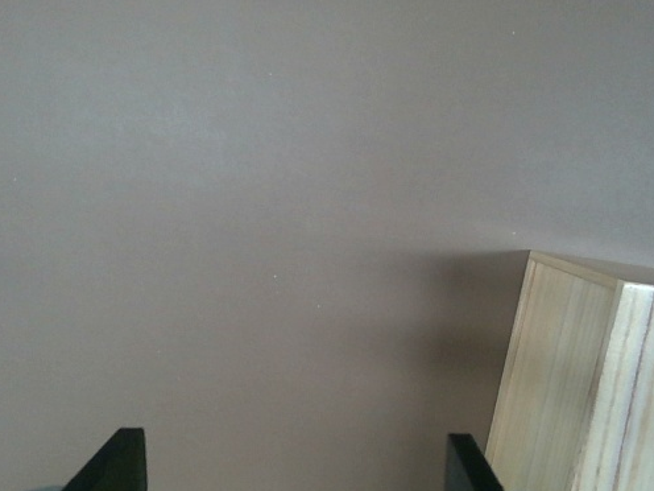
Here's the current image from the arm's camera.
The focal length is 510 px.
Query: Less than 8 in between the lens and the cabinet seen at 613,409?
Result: No
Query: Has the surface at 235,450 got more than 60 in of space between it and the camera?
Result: No
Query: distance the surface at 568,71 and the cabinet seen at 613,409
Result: 15.5 in
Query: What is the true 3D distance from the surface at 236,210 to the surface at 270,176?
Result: 2.4 in
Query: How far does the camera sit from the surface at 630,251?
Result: 25.0 in
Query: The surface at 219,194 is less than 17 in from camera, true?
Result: No
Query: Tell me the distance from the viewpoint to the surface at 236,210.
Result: 25.1 in
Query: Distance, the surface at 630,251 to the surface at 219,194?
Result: 20.4 in
